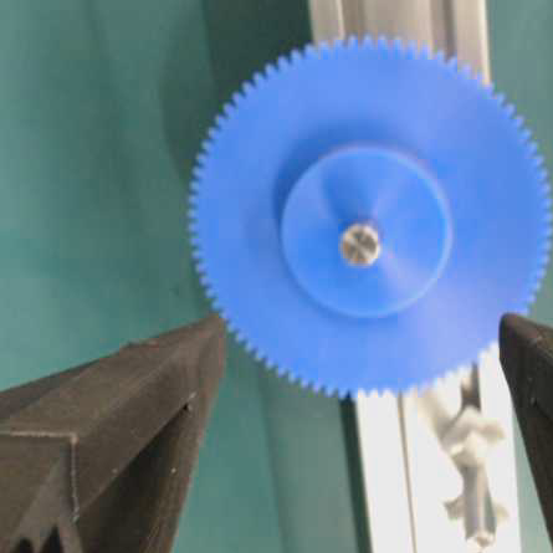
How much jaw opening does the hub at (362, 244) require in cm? Roughly 5.6 centimetres
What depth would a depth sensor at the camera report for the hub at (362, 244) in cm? Roughly 24.2 centimetres
